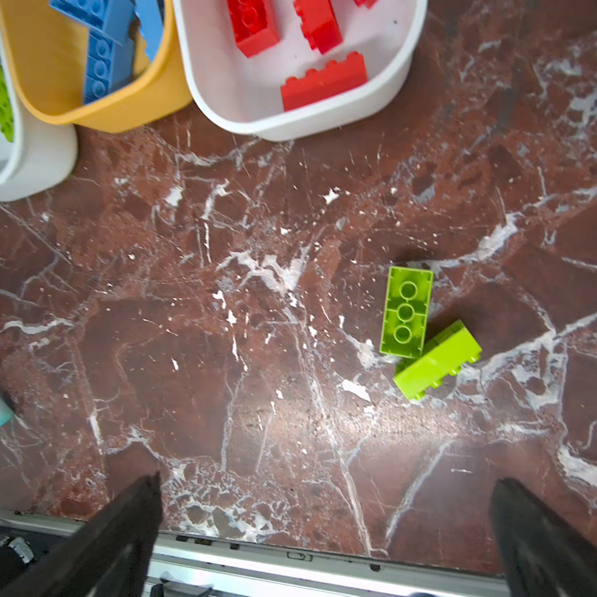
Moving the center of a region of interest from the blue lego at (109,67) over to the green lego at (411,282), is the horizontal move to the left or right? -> Right
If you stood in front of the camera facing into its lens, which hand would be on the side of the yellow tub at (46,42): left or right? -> Right
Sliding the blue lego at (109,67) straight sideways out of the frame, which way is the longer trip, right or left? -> Right
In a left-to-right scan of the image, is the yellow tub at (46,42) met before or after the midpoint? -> Before
